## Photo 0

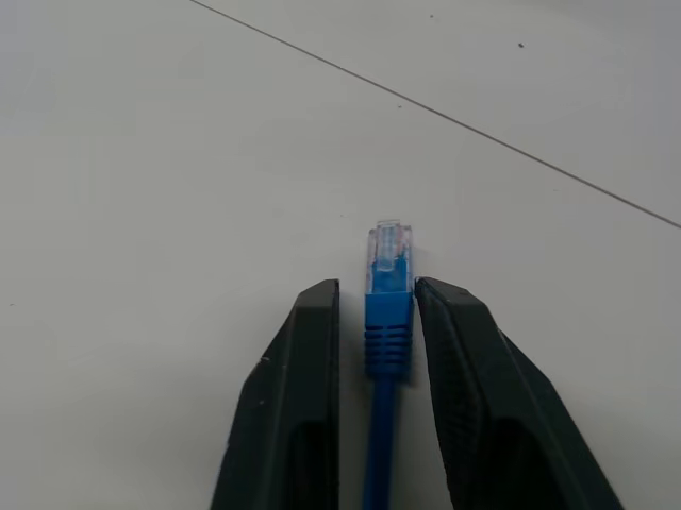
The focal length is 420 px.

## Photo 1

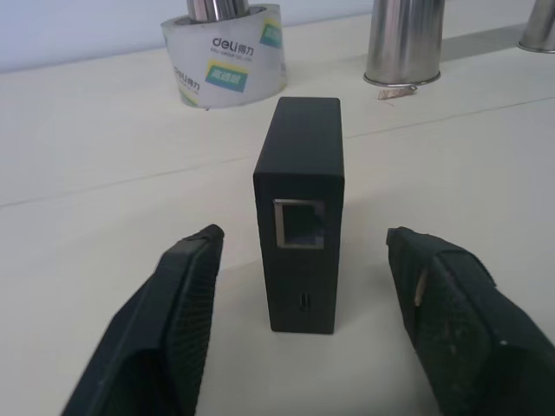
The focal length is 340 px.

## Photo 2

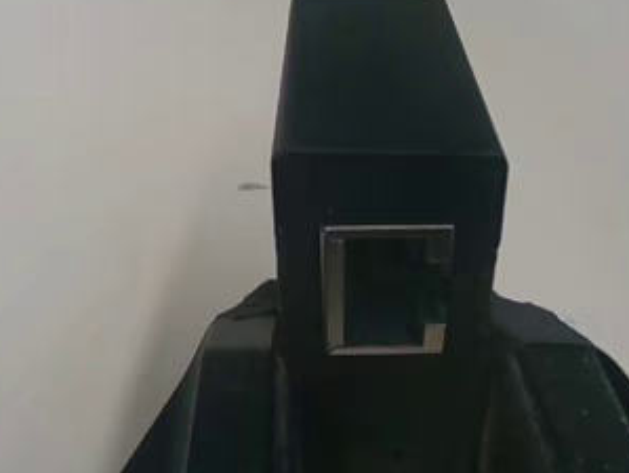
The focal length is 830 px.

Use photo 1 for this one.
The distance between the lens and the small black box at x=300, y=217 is 8 cm.
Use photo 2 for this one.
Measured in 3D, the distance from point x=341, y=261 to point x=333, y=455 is 2 cm.
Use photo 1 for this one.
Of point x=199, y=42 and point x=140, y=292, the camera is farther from point x=199, y=42.
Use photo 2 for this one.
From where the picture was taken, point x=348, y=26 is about 10 cm away.
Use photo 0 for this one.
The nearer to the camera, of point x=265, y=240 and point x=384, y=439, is point x=384, y=439.
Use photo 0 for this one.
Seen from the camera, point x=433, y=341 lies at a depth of 8 cm.
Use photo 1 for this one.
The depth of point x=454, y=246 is 8 cm.
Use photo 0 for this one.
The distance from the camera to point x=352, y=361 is 10 cm.
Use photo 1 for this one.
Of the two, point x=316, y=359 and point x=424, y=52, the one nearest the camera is point x=316, y=359.
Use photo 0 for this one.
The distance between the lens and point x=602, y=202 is 13 cm.
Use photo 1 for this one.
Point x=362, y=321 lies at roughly 10 cm from the camera.
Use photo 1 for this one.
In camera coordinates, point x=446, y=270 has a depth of 7 cm.
